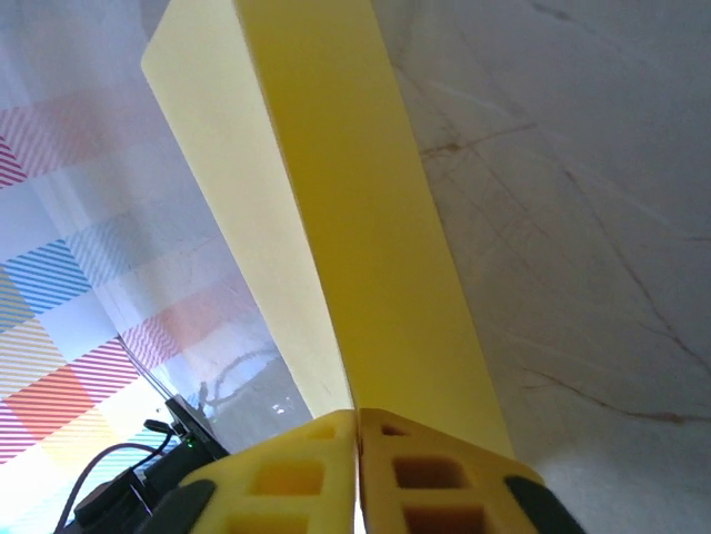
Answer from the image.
<question>So how far away from us is the spot at pixel (363, 32) in this picture in cm?</question>
<answer>Approximately 7.1 centimeters.</answer>
<question>So how far away from us is the spot at pixel (474, 156) in this picture in cm?</question>
<answer>Approximately 7.0 centimeters.</answer>
<question>So how far away from us is the spot at pixel (133, 65) in this picture in cm?</question>
<answer>Approximately 14.6 centimeters.</answer>
<question>So how far away from us is the spot at pixel (348, 165) in this picture in cm?</question>
<answer>Approximately 7.6 centimeters.</answer>
<question>So how far away from us is the spot at pixel (429, 287) in this picture in cm?</question>
<answer>Approximately 8.2 centimeters.</answer>
<question>So how far away from us is the spot at pixel (364, 387) in this picture in cm?</question>
<answer>Approximately 8.7 centimeters.</answer>
<question>Tell me the distance from the camera to the spot at pixel (128, 227). (in cm)</question>
<answer>Approximately 26.7 centimeters.</answer>
